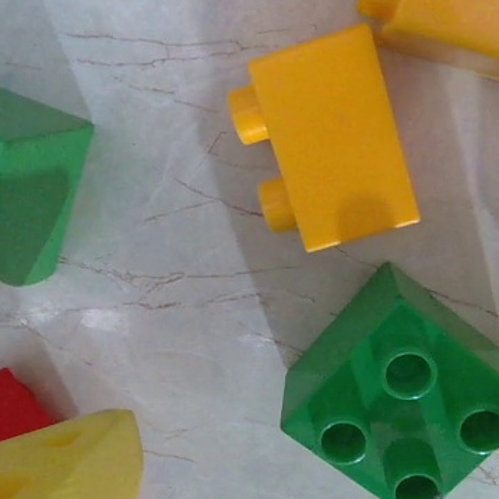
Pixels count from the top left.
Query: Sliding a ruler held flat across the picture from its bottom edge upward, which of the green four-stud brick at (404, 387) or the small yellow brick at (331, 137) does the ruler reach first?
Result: the green four-stud brick
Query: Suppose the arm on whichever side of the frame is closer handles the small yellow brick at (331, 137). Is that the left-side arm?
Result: no
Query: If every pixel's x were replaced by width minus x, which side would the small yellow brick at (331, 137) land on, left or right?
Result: left
